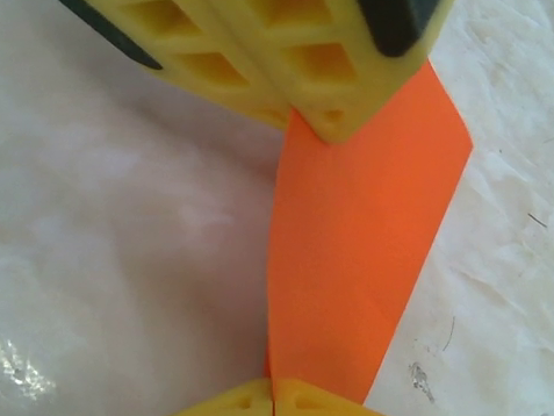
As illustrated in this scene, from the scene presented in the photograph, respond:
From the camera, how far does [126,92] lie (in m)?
0.138

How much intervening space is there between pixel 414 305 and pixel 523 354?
0.049m

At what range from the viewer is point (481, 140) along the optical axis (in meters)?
0.204

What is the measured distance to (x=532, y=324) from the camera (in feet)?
0.557

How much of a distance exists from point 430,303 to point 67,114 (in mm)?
127

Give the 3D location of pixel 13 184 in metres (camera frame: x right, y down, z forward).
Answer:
(-0.066, -0.006, 0.113)

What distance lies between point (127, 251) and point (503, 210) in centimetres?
15.3

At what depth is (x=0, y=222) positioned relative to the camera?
10.8cm

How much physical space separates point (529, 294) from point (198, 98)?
144mm

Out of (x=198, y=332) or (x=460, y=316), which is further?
(x=460, y=316)

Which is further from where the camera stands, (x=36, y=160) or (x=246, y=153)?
(x=246, y=153)

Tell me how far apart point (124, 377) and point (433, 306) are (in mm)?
101

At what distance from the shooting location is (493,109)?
0.220 metres

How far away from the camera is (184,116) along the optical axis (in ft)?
0.470

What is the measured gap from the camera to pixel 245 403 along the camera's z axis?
3.10 inches

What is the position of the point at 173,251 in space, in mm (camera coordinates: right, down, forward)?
(-28, 12, 123)

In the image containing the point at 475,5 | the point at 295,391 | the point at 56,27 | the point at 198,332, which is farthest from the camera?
the point at 475,5

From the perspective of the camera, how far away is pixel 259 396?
7.9 cm

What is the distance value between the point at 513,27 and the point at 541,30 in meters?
0.028

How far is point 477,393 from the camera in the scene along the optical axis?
0.477 ft

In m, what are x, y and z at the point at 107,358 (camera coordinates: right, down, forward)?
(-0.040, 0.035, 0.105)

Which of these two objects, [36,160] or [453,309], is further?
[453,309]

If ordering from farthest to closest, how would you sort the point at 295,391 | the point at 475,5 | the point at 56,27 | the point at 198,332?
the point at 475,5
the point at 56,27
the point at 198,332
the point at 295,391
